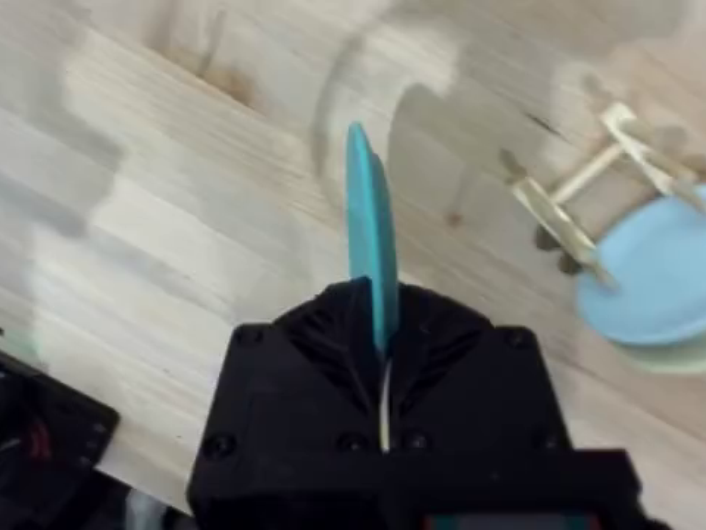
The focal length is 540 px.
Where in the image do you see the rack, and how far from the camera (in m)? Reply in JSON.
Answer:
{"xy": [581, 184], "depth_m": 0.342}

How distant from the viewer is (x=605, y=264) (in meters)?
0.332

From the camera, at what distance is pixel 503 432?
11.6cm

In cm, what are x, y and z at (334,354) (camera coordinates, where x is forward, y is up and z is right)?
(14.4, -2.4, -0.5)

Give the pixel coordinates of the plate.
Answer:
(372, 236)

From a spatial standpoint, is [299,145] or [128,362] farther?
[128,362]

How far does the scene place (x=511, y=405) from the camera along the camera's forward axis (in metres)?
0.123

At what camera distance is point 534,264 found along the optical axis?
377 millimetres

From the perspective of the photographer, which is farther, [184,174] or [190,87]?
[184,174]

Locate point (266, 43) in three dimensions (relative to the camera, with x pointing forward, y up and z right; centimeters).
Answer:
(34.7, 14.2, -5.5)

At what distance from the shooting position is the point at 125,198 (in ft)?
1.317

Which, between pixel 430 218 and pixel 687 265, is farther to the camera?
pixel 430 218

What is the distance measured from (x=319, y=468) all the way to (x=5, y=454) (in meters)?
0.474

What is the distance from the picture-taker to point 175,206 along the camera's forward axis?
1.307 feet

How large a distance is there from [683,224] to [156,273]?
36.4 cm

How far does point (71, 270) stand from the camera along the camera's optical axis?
43.0 centimetres

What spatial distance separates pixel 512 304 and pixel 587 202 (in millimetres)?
89

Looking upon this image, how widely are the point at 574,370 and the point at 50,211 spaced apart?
1.354 feet

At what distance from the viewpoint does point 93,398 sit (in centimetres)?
47.4
